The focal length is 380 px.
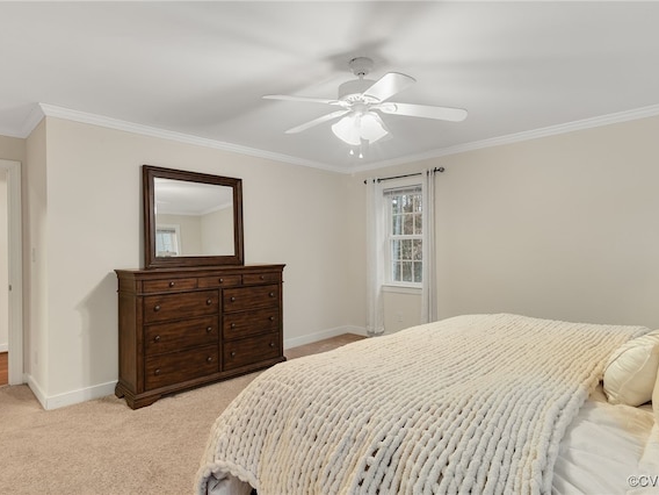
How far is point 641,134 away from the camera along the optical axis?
10.6 feet

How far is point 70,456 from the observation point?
2311 millimetres

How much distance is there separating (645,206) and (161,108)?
162 inches

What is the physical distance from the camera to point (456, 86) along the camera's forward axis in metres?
2.70

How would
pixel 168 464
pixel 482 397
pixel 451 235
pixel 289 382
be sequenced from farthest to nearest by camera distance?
pixel 451 235, pixel 168 464, pixel 289 382, pixel 482 397

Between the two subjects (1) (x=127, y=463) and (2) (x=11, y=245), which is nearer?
(1) (x=127, y=463)

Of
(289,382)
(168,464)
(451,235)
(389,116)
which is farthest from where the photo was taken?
(451,235)

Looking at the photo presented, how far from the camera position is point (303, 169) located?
4.96m

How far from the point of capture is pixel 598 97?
115 inches

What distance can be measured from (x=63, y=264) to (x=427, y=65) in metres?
3.14

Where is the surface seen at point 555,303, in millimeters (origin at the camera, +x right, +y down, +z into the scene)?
(2184, 545, 3681)

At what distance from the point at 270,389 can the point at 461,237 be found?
335 cm

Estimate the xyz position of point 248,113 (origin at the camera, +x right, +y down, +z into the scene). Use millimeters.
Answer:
(-681, -1131, 3203)

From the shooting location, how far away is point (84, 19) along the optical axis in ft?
6.16

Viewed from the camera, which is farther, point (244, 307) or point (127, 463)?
point (244, 307)

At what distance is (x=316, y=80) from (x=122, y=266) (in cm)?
233

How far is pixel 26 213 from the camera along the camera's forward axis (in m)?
3.58

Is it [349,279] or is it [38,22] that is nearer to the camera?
[38,22]

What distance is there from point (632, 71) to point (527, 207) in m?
1.54

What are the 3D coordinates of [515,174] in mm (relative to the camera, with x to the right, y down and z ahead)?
(1923, -748, 3926)

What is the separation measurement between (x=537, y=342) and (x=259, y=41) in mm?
2243

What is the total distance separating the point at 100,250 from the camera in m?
3.27

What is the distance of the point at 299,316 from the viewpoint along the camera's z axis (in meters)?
4.87
